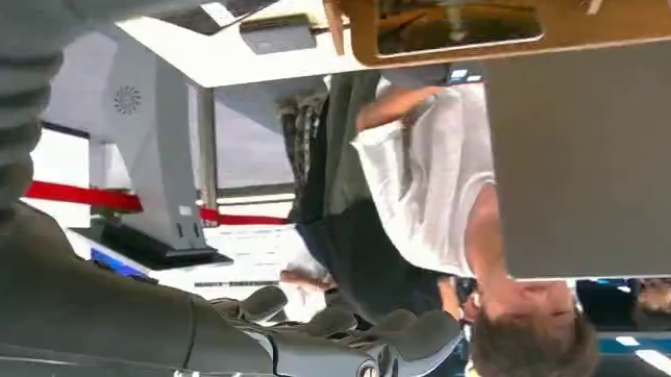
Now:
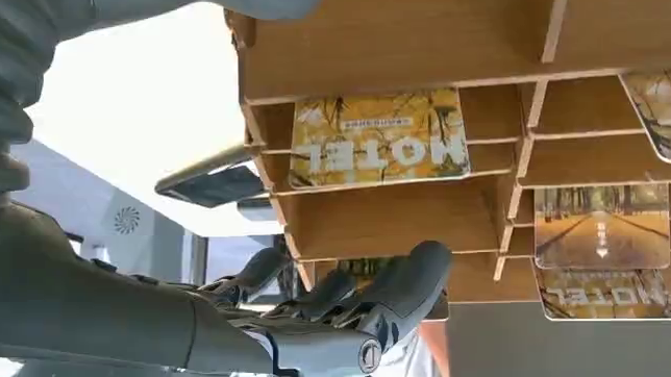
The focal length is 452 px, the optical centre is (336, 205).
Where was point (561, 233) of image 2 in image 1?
out of view
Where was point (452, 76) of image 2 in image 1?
out of view
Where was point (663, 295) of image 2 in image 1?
out of view
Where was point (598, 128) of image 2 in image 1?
out of view
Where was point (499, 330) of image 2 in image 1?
[557, 135]
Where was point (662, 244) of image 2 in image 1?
out of view
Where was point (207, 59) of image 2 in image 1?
out of view
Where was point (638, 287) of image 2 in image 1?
out of view
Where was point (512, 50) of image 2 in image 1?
out of view
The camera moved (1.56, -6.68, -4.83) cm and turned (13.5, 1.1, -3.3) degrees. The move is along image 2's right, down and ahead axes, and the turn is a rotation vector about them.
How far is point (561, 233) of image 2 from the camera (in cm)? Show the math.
Match in image 1: out of view, so can't triangulate
Depth: about 19.8 cm
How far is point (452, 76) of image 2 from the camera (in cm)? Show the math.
Match in image 1: out of view, so can't triangulate
Depth: about 14.9 cm
